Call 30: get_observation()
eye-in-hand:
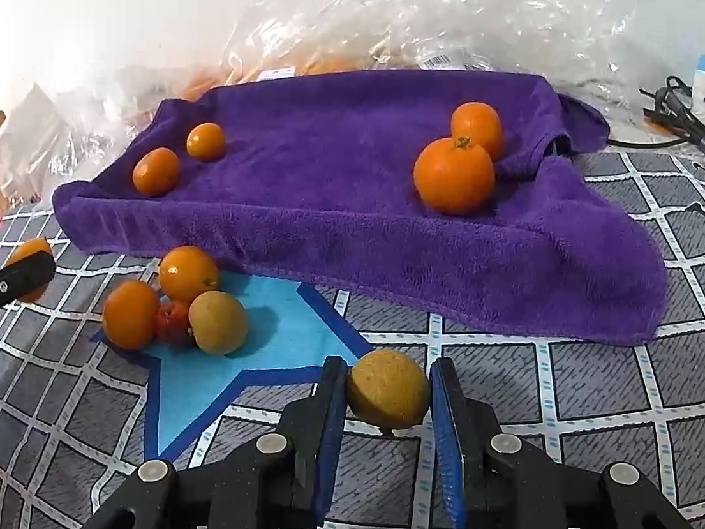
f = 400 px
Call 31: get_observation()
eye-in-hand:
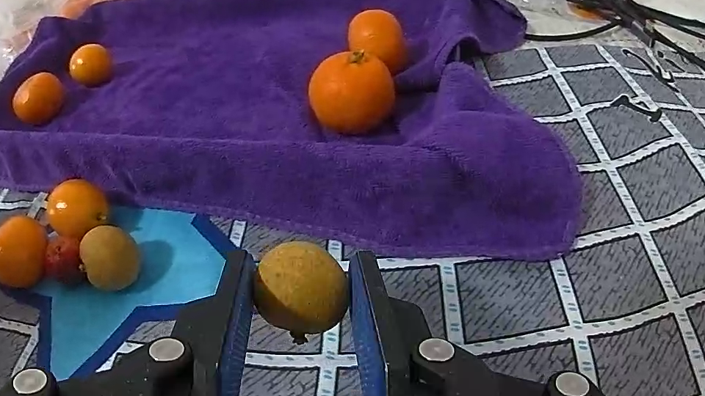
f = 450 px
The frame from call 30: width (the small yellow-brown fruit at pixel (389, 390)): 26 mm.
